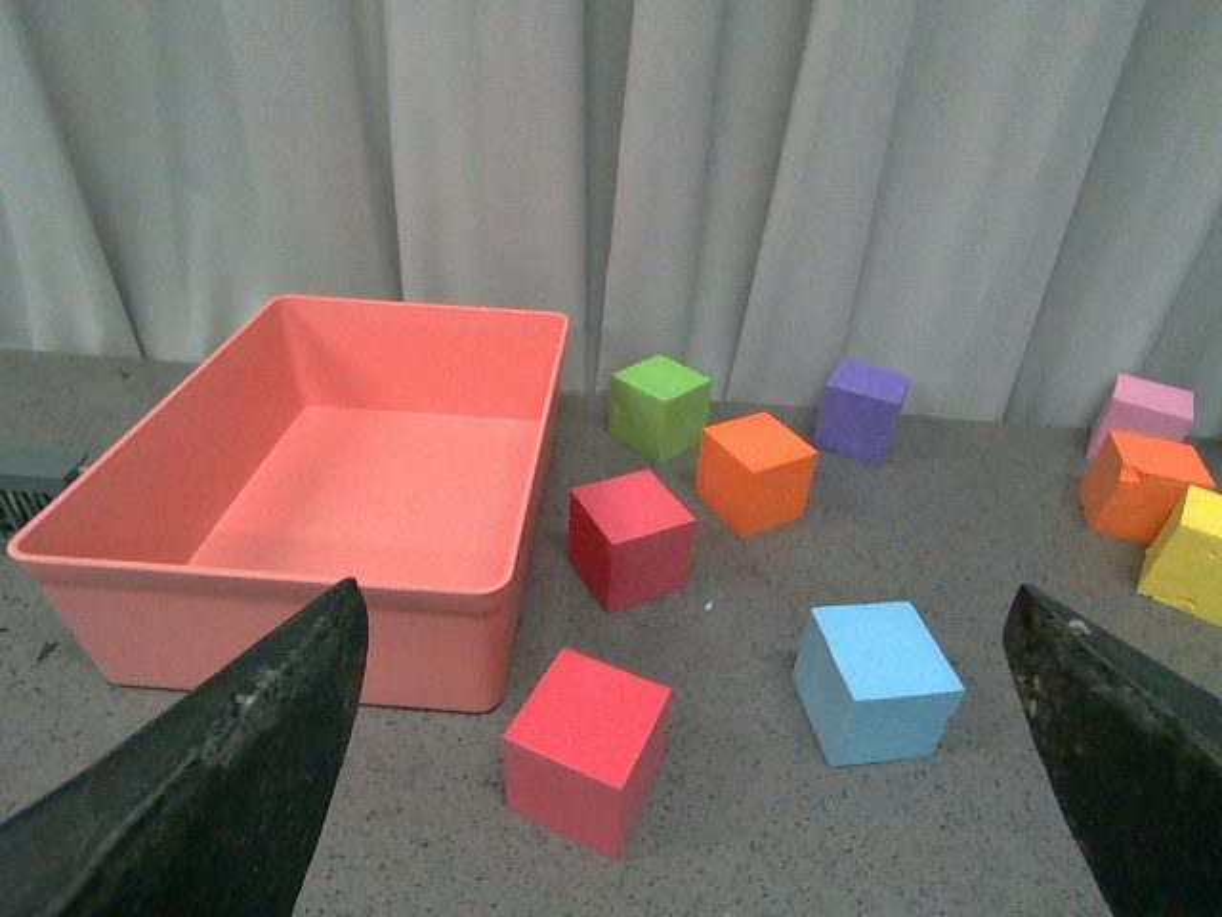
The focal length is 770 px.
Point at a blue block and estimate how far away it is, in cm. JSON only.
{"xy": [881, 692], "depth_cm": 37.6}
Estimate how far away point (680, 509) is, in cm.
48.8
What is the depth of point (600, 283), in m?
0.70
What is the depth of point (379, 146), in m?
0.65
